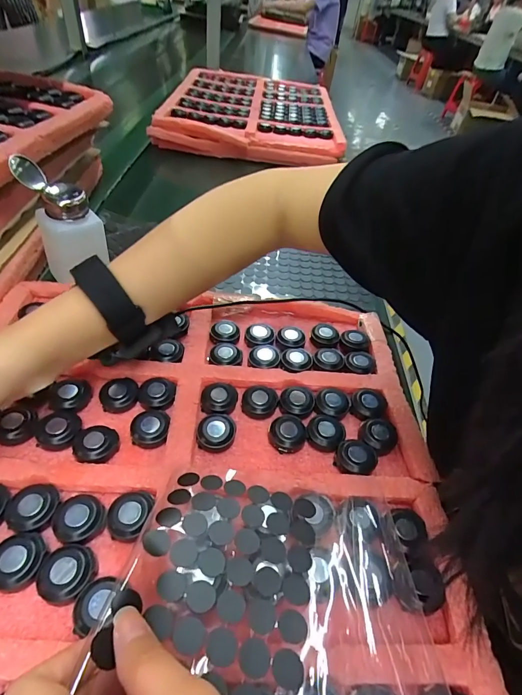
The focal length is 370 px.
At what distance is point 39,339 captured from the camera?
228 mm

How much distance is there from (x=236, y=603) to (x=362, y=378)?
0.21 m

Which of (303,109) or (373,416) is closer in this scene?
(373,416)

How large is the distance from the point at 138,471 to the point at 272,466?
9.6cm

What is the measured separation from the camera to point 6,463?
25.0 centimetres

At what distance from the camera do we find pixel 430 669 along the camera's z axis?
199 mm

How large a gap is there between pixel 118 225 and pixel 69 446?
34.8 cm

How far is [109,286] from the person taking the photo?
0.797 feet

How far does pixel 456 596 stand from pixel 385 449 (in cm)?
11.5

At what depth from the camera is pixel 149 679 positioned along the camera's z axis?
0.12 meters

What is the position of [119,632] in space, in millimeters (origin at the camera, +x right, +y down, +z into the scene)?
(-55, 111, 143)

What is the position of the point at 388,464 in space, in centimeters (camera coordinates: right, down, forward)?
(10.2, 9.4, 29.4)

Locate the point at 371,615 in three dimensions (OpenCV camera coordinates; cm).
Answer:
(6.4, 15.6, 21.4)

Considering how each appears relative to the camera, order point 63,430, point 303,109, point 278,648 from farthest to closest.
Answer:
1. point 303,109
2. point 63,430
3. point 278,648

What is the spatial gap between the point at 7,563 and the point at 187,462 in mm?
114

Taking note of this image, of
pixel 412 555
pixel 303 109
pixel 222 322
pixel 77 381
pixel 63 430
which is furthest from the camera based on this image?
pixel 303 109

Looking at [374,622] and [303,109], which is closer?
[374,622]

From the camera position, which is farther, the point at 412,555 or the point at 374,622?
the point at 412,555

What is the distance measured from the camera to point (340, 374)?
0.34 m

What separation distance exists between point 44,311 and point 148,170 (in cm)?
66.1

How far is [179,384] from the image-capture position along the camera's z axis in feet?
1.03

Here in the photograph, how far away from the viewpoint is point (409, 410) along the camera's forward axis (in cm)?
31.3

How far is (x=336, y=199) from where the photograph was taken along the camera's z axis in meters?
0.24
